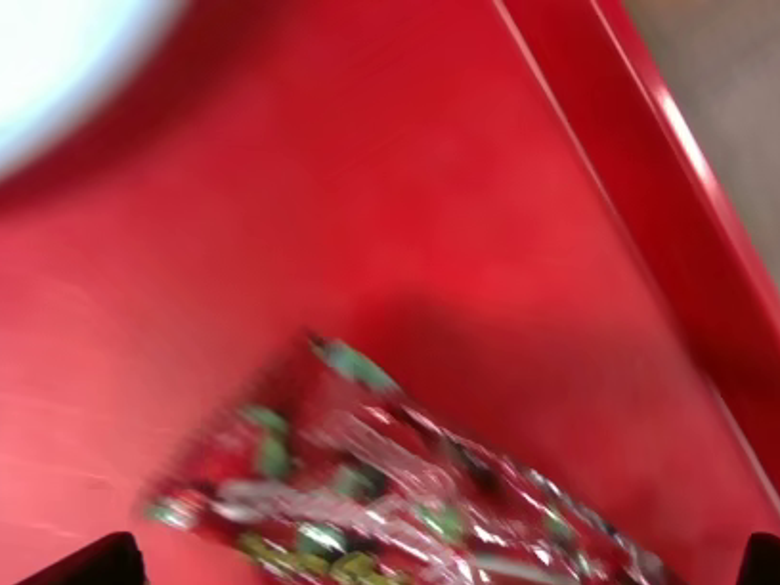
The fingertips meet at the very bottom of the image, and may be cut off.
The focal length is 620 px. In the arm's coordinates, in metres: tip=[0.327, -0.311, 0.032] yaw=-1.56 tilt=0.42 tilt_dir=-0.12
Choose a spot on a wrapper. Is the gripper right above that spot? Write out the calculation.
Wrapper: pixel (452, 580)
Where the gripper would land: (433, 511)
Error right in the image: about 0.004 m
Error up in the image: about -0.014 m
Image right, in the arm's axes = (cos(yaw), sin(yaw)) = (cos(-1.56), sin(-1.56)) = (0.011, -1.000)
Image up, in the arm's axes = (-sin(yaw), cos(yaw)) = (1.000, 0.011)
Move = error right * image right + error up * image up = 0.004 * (0.011, -1.000) + (-0.014) * (1.000, 0.011) = (-0.014, -0.004) m
Goal = tip + move = (0.327, -0.311) + (-0.014, -0.004) = (0.313, -0.315) m
Distance to move = sqrt((-0.014)^2 + (-0.004)^2) = 0.015 m
Lined up (within 0.02 m)? 0.015 < 0.02, so yes
